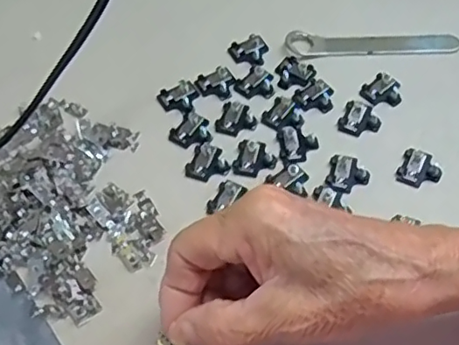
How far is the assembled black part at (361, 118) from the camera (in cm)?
35.7
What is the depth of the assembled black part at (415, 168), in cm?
34.0
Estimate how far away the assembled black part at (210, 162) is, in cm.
34.2
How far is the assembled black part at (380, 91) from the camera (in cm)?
36.7
